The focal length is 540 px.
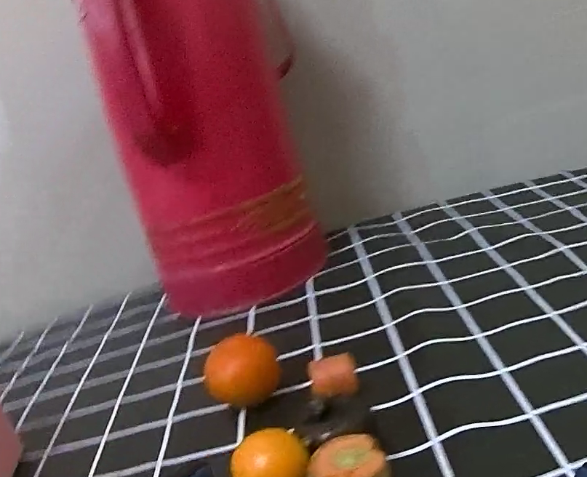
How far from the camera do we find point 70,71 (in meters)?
0.516

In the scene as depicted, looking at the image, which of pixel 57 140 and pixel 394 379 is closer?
pixel 394 379

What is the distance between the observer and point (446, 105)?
53.2cm

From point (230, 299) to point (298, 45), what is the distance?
10.29 inches

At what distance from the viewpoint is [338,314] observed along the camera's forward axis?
36.8 cm

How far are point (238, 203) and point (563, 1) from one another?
1.343 feet

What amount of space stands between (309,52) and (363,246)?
20.3 cm

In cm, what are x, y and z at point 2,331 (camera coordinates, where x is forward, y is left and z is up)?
(58.1, 35.5, -9.3)

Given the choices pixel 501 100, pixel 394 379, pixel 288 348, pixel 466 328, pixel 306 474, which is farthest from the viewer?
pixel 501 100

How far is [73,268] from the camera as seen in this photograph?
0.566 metres

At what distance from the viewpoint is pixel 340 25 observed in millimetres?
512

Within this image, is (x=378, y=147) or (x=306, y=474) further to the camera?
(x=378, y=147)

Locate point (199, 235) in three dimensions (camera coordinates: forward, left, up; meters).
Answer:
(0.412, 0.072, 0.003)

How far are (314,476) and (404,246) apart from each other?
0.282 metres

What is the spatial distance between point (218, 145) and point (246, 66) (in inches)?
2.51

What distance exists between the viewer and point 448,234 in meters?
0.450

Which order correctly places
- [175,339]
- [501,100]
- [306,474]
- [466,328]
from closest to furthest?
[306,474], [466,328], [175,339], [501,100]

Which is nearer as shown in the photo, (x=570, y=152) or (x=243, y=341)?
(x=243, y=341)

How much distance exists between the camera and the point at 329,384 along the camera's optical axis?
0.266 meters

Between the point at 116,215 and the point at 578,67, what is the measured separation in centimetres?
51.6

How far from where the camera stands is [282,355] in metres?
0.337

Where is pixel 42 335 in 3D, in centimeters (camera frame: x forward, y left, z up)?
(52.1, 26.6, -8.9)

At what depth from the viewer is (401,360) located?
0.956ft
